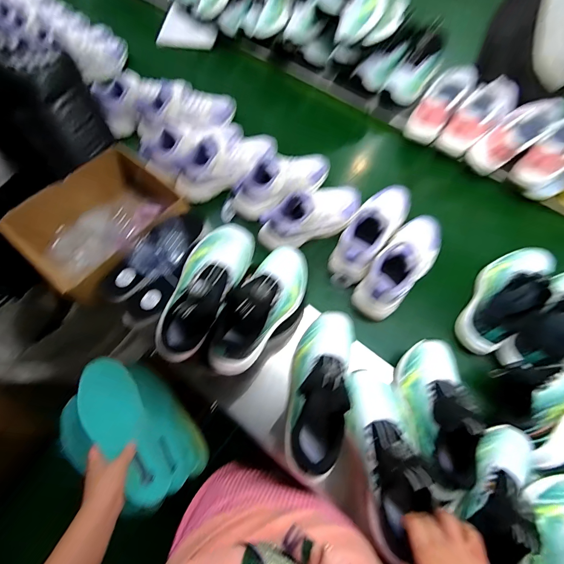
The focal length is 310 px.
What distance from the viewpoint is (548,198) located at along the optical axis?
0.706 meters

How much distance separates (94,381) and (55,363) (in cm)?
74.5

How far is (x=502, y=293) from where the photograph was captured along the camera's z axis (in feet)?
1.801

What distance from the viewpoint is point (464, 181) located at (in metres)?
0.802

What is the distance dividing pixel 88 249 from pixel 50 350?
0.701m

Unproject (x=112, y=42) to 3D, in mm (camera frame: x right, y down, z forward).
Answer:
(-490, -692, 889)

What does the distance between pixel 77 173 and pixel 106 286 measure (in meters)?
0.260

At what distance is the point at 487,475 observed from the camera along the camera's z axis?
426 millimetres

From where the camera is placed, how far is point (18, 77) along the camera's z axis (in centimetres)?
49.9

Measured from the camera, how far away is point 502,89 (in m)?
0.685

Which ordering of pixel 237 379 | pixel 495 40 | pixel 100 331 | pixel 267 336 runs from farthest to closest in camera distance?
pixel 100 331
pixel 495 40
pixel 237 379
pixel 267 336

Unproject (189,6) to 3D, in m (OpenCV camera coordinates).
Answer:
(-0.277, -0.824, 0.920)

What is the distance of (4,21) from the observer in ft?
2.845

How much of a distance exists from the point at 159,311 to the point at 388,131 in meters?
0.787

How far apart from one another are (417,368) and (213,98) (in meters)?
0.801

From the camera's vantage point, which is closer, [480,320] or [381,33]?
[480,320]

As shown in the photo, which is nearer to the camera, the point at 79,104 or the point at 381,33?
the point at 79,104

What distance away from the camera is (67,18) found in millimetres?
918

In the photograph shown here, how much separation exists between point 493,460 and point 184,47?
1.315 meters

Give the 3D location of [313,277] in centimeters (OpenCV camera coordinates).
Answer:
(7.1, -1.1, 69.8)

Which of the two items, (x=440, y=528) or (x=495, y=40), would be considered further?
(x=495, y=40)

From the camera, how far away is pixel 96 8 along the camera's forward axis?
1.137 metres

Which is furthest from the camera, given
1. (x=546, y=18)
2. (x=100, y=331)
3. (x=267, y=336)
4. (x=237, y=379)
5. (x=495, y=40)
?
(x=100, y=331)
